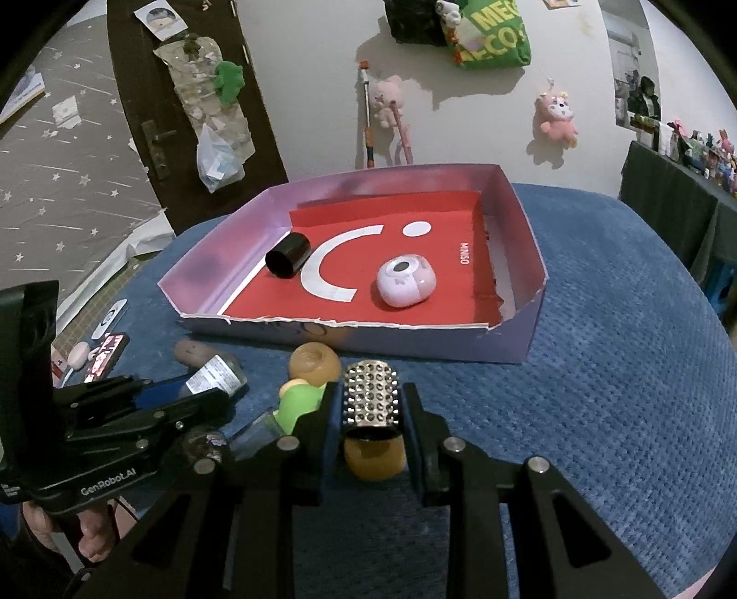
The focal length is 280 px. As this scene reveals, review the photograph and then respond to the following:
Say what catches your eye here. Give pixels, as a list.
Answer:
- phone (107, 356)

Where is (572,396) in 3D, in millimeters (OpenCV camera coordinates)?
(125, 47, 136)

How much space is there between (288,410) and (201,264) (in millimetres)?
225

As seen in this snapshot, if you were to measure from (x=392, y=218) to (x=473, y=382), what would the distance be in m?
0.239

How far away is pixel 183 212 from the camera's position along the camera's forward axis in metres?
0.863

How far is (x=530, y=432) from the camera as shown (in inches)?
5.14

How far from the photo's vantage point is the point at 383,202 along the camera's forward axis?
0.329 m

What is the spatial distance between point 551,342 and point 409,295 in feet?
0.363

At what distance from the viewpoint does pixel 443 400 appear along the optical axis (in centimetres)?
16.0

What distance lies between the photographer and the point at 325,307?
0.793ft

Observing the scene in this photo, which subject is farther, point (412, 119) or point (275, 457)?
point (412, 119)

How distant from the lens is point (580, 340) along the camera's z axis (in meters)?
0.162

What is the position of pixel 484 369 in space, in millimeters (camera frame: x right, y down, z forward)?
(74, 32, 168)

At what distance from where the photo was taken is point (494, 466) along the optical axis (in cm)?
6.8

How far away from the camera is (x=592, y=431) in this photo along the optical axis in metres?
0.116

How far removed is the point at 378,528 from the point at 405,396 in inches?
3.03

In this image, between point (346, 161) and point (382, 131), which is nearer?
point (382, 131)
